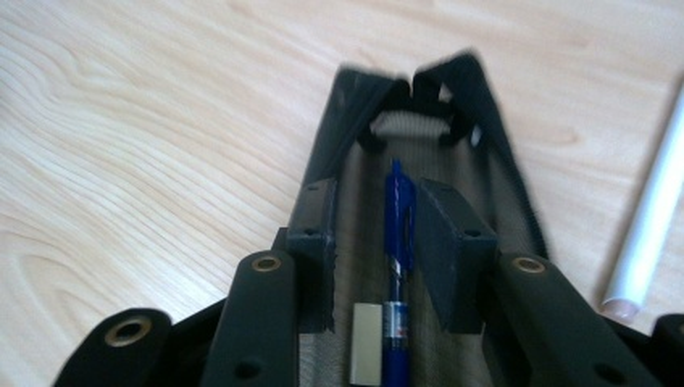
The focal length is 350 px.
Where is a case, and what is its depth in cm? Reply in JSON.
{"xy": [347, 121], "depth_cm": 13.6}
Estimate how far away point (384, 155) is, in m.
0.200
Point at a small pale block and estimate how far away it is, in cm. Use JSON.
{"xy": [365, 342], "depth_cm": 15.5}
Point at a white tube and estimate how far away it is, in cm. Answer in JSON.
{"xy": [654, 210], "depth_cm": 16.7}
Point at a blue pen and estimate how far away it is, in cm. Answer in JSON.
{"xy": [396, 242], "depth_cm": 17.3}
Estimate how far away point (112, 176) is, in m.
0.227
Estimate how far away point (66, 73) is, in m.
0.272
